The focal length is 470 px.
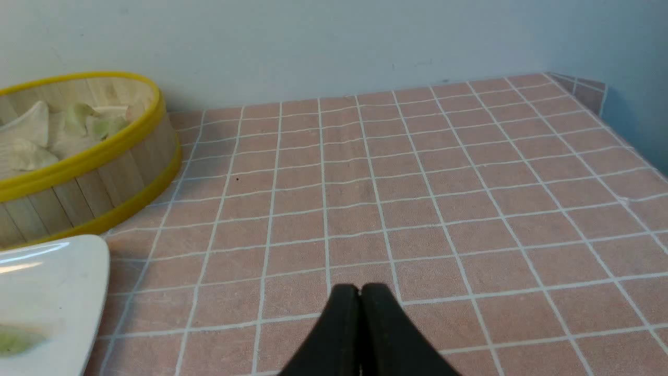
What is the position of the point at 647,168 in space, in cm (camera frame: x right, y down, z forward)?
(26.5, -2.4, 41.5)

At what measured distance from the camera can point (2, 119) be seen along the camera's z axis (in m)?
0.55

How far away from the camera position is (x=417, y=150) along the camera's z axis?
0.48 meters

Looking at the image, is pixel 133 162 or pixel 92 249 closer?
pixel 92 249

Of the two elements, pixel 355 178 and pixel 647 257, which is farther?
pixel 355 178

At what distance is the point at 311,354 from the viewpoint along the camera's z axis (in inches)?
3.26

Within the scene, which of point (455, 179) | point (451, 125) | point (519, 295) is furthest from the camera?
point (451, 125)

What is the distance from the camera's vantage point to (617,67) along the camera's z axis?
0.60m

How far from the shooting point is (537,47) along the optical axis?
0.59 meters

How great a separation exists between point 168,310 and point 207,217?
0.11 metres

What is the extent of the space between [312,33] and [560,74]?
0.32 meters

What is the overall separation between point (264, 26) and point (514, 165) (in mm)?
328

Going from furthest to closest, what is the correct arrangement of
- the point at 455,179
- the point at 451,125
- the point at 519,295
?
1. the point at 451,125
2. the point at 455,179
3. the point at 519,295

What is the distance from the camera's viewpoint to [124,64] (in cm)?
58.4

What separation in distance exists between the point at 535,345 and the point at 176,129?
1.547ft

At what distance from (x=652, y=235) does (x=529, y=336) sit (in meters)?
0.14

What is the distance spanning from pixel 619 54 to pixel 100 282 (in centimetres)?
62.5

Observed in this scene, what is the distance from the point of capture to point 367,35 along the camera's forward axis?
571 mm

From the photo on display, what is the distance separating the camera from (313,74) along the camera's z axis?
59.9 cm

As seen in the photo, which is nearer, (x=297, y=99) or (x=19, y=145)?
(x=19, y=145)

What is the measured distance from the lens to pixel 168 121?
19.75 inches

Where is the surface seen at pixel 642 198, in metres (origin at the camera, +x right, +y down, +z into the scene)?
(0.240, 0.001, 0.382)

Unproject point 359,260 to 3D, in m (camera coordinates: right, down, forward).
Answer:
(0.012, 0.048, 0.355)
